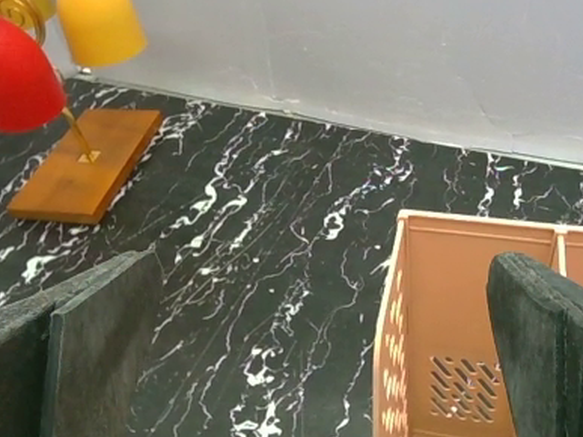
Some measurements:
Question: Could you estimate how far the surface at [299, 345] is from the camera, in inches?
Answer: 22.9 in.

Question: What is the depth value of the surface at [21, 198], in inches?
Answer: 30.4 in.

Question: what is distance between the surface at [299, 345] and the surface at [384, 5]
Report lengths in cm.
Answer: 41.5 cm.

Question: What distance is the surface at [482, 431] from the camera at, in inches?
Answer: 18.0 in.

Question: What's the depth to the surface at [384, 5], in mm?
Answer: 704 mm.

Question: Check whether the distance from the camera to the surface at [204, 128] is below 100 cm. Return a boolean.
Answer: True

